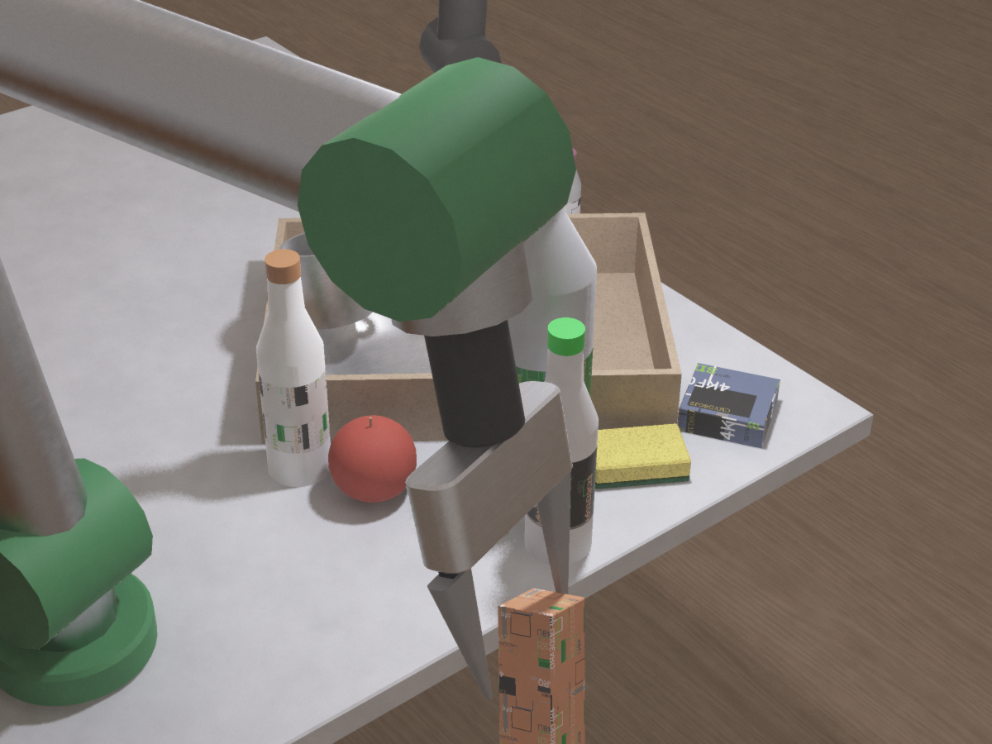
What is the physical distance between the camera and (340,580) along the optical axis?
4.482ft

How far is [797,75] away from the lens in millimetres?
3756

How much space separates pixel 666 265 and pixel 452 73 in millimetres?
2245

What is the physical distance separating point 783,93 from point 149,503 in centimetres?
256.1

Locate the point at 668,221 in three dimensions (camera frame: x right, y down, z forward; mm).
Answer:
(350, -306, 3203)

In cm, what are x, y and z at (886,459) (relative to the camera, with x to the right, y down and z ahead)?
(64.0, 14.3, 258.7)

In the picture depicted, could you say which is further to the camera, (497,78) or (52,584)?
(52,584)

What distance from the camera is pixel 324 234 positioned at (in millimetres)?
836

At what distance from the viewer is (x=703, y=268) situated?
120.41 inches

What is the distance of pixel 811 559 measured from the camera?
94.16 inches

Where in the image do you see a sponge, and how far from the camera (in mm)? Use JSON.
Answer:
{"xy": [641, 456], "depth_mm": 1466}

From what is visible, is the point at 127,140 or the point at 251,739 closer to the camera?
the point at 127,140

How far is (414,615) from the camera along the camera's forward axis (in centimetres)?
133.3

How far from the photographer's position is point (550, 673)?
96.1 centimetres

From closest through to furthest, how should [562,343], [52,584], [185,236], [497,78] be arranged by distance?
[497,78], [52,584], [562,343], [185,236]

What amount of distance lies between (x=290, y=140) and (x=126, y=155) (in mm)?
1211

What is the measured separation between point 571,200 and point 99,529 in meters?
0.725

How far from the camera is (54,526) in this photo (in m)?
1.189
